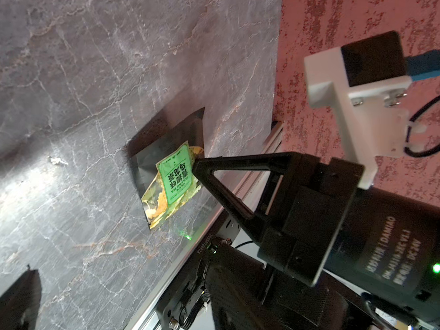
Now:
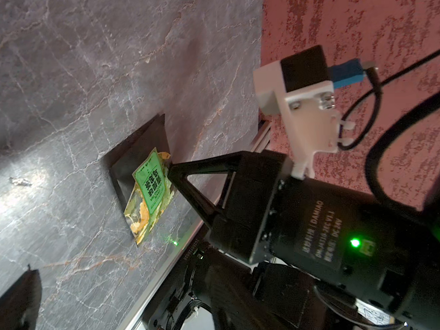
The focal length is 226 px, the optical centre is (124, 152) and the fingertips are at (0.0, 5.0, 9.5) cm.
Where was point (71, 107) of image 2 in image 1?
[106, 92]
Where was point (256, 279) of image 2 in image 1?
[269, 275]
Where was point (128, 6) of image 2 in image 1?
out of view
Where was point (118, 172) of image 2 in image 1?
[140, 161]
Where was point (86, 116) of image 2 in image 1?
[118, 103]
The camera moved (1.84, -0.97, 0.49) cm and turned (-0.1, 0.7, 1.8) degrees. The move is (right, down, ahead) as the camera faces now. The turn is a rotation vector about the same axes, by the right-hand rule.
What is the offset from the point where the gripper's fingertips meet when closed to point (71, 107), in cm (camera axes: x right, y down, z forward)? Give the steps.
Match in image 1: (106, 92)
Lens distortion: small
Without the rotation = (106, 92) rotated by (0.1, -0.7, -1.8) degrees = (101, 92)
Parallax in x = 101 - 71 = 30 px
Pixels from centre = 101 - 124 = -23 px
Depth = (focal length · move right - pixels from centre · move ahead) / parallax = (226 · 1.84 - (-23) · 0.49) / 30 = (415.84 - (-11.27)) / 30 = 427.11 / 30 = 14.2 cm
Right of the camera = (x - centre x) · depth / focal length = (71 - 124) · 14.2 / 226 = -3.3 cm
Down from the camera = (y - centre y) · depth / focal length = (107 - 152) · 14.2 / 226 = -2.8 cm
From the fingertips = (right, down, depth) - fingertips = (-3.3, -2.8, 14.2) - (0.0, 5.0, 9.5) = (-3.3, -7.8, 4.7) cm
Is that point where the fingertips would close? no
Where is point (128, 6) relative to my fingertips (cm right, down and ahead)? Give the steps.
Match in image 1: out of view, so can't triangulate
Depth ≈ 15.8 cm
Right of the camera ≈ 0.2 cm
Down from the camera ≈ -9.6 cm
From the fingertips = (right, down, depth) - fingertips = (0.2, -9.6, 15.8) - (0.0, 5.0, 9.5) = (0.2, -14.6, 6.3) cm
Is that point where the fingertips would close? no
